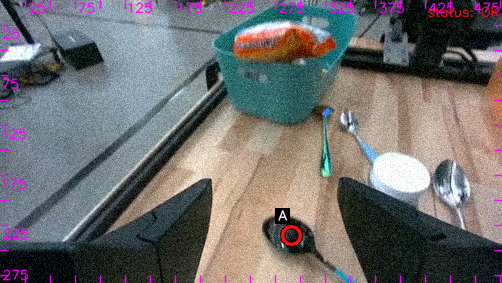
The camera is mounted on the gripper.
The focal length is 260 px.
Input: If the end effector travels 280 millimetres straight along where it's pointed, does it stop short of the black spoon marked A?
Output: no
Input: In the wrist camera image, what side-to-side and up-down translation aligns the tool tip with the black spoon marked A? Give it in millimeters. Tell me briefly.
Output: 31 millimetres right and 131 millimetres down, then it's aligned.
